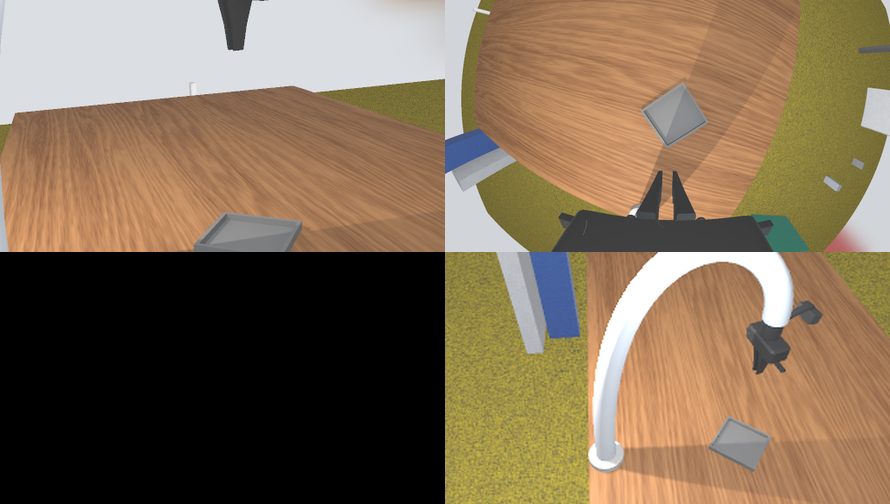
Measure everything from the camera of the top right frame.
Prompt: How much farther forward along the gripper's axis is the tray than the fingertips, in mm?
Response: About 282 millimetres, forward only.

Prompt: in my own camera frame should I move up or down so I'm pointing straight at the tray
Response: Looks like up.

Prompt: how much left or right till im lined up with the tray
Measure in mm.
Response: Close to 13 millimetres to the right.

